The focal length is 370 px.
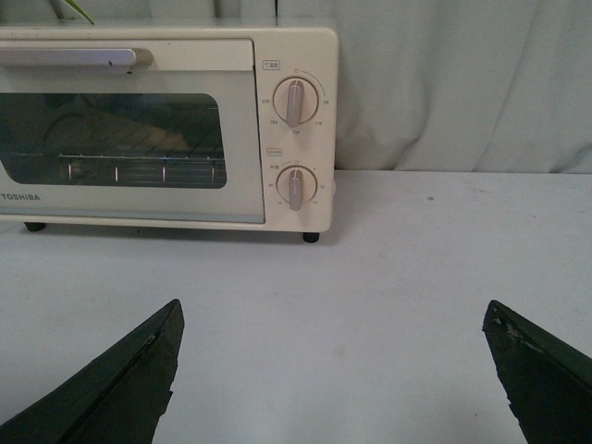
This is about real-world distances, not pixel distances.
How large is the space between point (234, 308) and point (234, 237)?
0.109 m

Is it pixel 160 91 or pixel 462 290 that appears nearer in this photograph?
pixel 160 91

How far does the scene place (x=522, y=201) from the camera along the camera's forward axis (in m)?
0.480

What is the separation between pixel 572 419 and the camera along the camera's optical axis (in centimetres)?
7.2

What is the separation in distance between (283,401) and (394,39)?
41.3 centimetres

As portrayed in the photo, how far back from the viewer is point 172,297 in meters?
0.323

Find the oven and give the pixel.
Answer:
[166,129]

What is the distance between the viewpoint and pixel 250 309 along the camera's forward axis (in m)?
0.312

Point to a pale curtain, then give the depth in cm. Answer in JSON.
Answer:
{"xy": [462, 83], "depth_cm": 46.5}

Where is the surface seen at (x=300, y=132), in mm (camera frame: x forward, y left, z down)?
(305, -3, -78)

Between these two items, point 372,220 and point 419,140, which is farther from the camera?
point 419,140

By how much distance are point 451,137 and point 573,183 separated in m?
0.191

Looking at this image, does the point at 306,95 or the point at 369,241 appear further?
the point at 369,241

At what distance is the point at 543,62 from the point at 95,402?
562mm

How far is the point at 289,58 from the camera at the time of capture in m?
0.276

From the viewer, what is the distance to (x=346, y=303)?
1.044 feet

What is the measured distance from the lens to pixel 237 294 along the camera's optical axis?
0.327 m

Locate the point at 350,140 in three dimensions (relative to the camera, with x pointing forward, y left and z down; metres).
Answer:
(0.528, -0.077, -0.124)

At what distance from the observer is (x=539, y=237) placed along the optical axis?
0.410 metres
